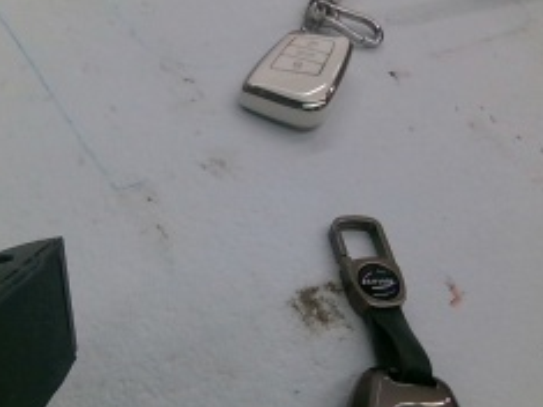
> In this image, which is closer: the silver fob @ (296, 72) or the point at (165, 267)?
point at (165, 267)
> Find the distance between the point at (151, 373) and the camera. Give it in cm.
15.0
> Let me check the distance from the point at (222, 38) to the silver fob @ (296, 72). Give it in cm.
5.8
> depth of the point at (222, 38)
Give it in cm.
27.1
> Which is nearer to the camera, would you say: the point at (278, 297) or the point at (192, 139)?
point at (278, 297)
